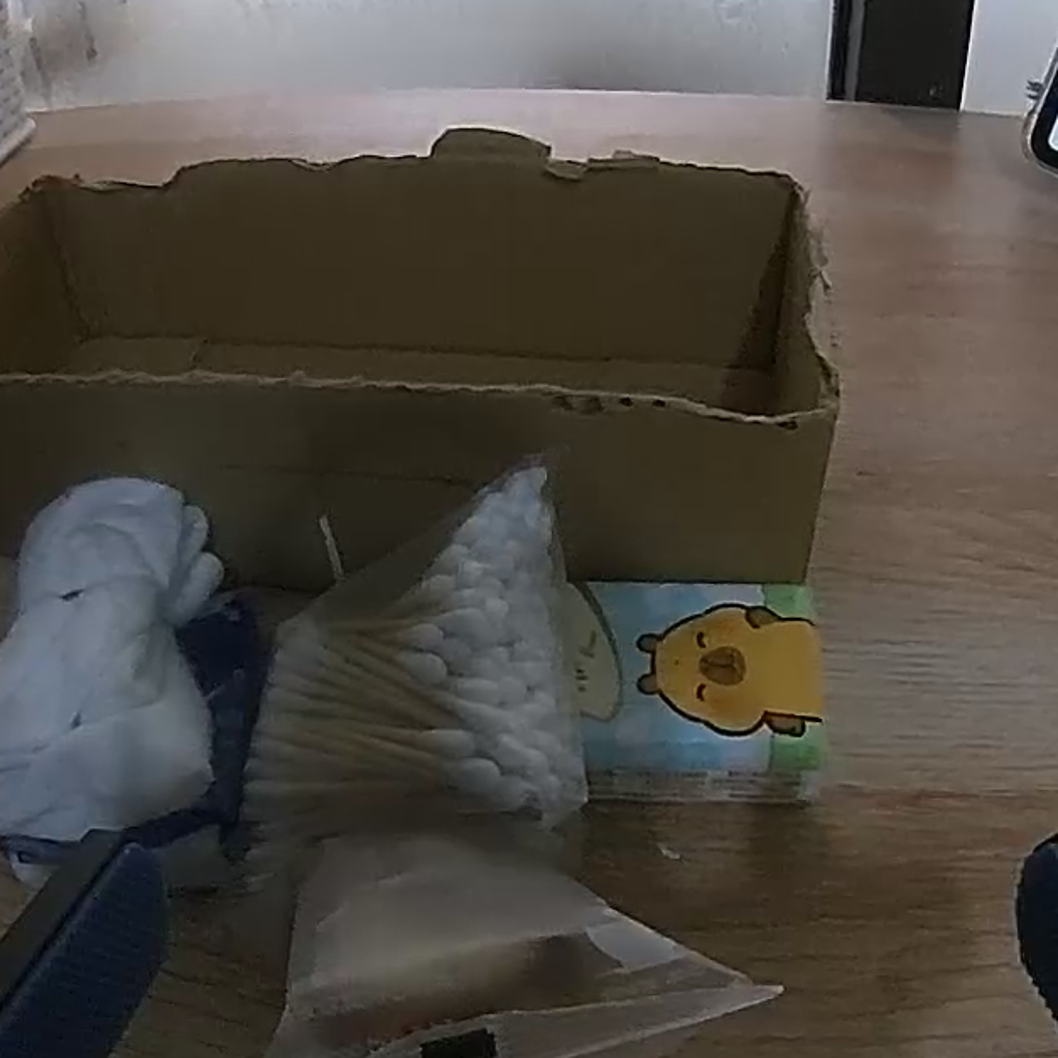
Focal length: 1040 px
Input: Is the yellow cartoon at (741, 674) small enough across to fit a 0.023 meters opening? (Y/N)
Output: N
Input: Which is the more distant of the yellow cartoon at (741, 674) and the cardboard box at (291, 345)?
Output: cardboard box
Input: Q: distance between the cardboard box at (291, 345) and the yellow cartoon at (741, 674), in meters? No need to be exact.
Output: 0.21
